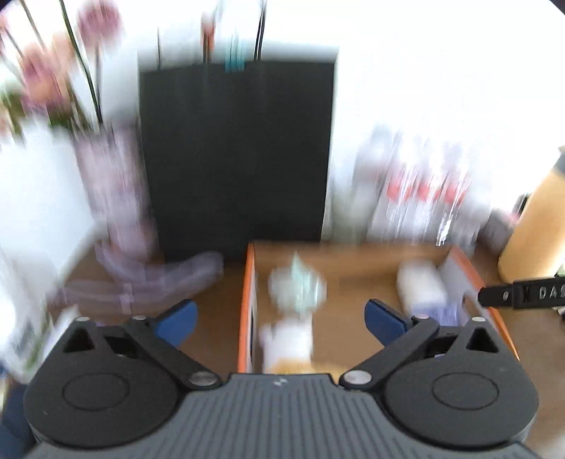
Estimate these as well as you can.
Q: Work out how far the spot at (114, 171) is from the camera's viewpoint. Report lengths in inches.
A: About 13 inches.
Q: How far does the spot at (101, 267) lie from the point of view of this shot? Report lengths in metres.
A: Roughly 0.41 metres from the viewpoint.
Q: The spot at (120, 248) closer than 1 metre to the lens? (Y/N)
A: Y.
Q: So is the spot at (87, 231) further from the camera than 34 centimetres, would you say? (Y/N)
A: Y.
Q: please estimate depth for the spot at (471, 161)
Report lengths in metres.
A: I'd say 0.43 metres.
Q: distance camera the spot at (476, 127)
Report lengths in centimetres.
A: The camera is 39 centimetres from the spot at (476, 127).
